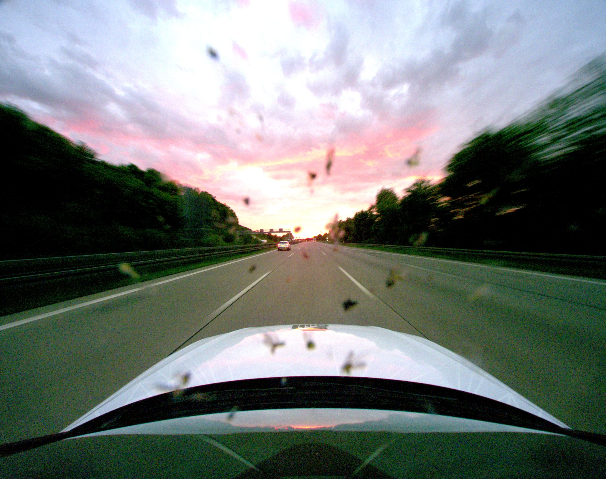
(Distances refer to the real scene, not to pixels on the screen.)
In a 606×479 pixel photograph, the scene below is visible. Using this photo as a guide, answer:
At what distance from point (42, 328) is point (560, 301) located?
1077cm

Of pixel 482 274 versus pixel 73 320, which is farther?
pixel 482 274

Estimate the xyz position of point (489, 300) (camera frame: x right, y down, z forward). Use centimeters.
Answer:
(440, 147, 546)

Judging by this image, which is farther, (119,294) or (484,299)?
(119,294)

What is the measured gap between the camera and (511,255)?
11791 millimetres

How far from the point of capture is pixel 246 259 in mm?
20502

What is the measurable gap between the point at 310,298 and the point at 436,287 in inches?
160

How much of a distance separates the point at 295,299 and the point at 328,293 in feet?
3.67

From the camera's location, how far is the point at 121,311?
5153 millimetres

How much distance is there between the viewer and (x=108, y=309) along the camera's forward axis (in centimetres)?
543

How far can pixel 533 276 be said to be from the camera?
8.48 meters

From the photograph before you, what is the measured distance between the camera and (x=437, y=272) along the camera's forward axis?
1007cm

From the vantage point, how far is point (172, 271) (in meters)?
11.6

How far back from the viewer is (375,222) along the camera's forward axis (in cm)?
5697

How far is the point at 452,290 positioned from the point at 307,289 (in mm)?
4262

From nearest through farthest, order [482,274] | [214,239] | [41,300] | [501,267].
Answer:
[41,300]
[482,274]
[501,267]
[214,239]

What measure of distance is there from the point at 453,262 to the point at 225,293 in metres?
13.8

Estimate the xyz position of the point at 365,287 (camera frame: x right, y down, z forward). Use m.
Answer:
(1.88, 1.57, 7.29)

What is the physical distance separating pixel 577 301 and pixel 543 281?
2705 mm

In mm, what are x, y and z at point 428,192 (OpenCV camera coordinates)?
(15617, -5792, 29148)

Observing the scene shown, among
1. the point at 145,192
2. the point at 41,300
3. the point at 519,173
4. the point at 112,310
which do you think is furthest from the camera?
the point at 145,192

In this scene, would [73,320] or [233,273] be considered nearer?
[73,320]

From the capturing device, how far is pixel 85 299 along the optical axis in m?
6.40
